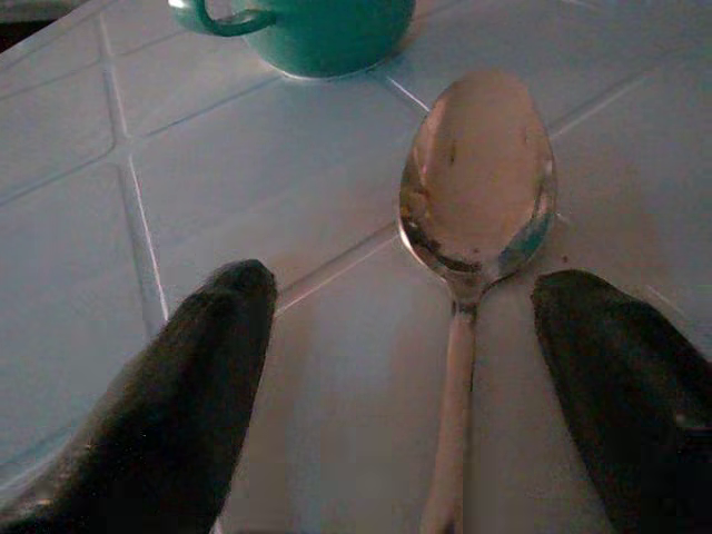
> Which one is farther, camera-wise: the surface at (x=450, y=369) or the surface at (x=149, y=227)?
the surface at (x=149, y=227)
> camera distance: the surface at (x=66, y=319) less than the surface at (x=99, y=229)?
yep
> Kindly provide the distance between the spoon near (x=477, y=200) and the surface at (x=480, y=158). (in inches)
around 0.5 inches
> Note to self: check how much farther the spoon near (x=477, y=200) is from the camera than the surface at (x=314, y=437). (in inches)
around 1.0 inches
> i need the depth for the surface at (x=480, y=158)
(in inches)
around 4.8 inches
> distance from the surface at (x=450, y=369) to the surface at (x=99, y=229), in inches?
around 4.7 inches
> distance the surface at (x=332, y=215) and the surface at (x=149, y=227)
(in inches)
around 2.3 inches
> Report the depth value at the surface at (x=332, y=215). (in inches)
around 5.5 inches
